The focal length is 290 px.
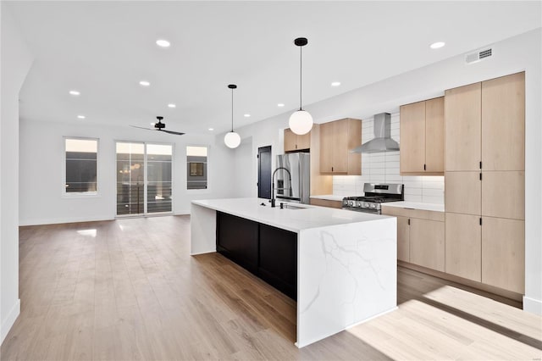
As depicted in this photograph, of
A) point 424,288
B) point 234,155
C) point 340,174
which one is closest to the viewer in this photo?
point 424,288

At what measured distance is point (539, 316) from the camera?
2.56 m

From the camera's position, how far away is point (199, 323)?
239cm

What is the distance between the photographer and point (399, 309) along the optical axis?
2645mm

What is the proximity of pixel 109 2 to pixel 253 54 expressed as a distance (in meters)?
1.42

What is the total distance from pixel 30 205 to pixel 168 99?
16.2ft

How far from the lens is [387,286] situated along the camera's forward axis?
259 centimetres

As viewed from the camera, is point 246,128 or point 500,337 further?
point 246,128

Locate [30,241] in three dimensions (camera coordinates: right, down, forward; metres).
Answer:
(-4.43, 1.13, 5.29)

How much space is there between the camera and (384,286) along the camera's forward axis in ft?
8.43

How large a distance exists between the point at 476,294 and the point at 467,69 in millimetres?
2416

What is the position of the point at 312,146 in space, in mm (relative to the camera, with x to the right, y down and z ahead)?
(822, -672, 5637)

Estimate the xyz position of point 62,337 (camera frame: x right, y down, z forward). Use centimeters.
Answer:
(-158, 119, 217)

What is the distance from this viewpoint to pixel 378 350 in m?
2.02

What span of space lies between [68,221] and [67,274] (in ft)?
15.5

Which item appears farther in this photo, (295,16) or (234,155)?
(234,155)

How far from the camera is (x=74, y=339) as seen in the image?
215cm

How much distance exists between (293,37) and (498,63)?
2094 mm

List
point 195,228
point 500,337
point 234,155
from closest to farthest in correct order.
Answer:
1. point 500,337
2. point 195,228
3. point 234,155

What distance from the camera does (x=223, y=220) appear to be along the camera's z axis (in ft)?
14.6

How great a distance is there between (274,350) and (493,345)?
159 cm

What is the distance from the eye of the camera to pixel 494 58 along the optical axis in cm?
294

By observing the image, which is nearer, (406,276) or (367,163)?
(406,276)
